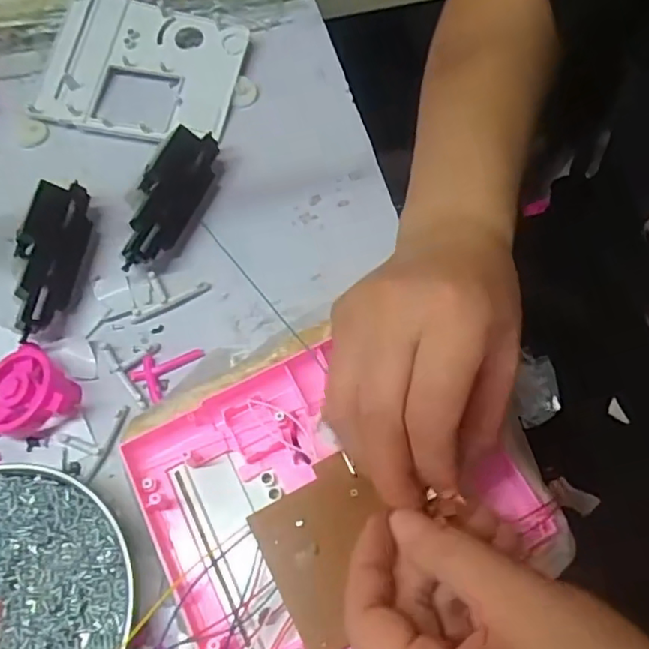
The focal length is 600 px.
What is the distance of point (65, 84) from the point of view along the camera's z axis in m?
0.435

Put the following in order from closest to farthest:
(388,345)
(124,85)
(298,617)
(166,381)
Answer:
(388,345)
(298,617)
(166,381)
(124,85)

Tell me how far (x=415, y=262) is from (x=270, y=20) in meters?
0.325

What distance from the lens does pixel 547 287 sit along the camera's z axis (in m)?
0.396

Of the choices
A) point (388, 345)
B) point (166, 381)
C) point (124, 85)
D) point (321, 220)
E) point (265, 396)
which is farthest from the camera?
point (124, 85)

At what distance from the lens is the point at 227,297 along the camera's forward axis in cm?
37.3

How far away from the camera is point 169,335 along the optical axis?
362mm

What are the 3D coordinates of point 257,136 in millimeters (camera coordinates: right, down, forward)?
(-48, -134, 430)

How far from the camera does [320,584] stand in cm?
26.5

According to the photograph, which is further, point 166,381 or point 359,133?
point 359,133

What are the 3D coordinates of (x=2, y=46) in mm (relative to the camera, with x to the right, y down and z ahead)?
(-247, -213, 465)

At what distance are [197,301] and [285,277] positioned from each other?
0.185 ft

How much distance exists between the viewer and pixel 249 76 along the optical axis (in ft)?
1.468

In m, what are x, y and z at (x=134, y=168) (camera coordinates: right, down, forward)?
(-0.132, -0.108, 0.419)

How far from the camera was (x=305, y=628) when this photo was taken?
257 millimetres

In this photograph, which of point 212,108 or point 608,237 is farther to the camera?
point 212,108

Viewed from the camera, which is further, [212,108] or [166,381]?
[212,108]

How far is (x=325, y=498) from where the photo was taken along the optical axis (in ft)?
0.921

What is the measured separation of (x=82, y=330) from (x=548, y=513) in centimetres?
27.6

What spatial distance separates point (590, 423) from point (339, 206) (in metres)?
0.228

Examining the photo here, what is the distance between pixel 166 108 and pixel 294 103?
9.2 cm

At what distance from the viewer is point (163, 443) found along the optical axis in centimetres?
29.5

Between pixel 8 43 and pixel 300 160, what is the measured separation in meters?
0.250
